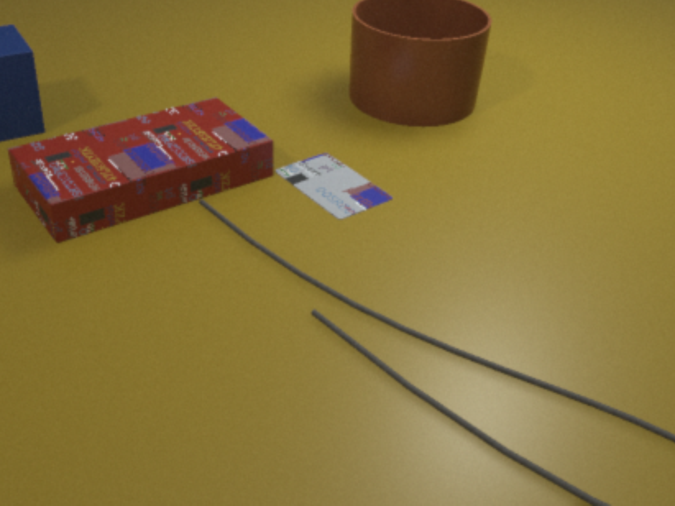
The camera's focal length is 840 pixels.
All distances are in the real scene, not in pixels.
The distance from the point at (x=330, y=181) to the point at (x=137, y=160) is 15.3cm.
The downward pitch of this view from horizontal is 36°.
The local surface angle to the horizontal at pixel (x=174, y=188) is 90°.
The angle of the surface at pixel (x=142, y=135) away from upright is 90°.
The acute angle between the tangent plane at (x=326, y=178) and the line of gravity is 90°.
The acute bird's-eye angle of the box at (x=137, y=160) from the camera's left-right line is 36°.
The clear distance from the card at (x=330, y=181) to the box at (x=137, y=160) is 0.6cm.
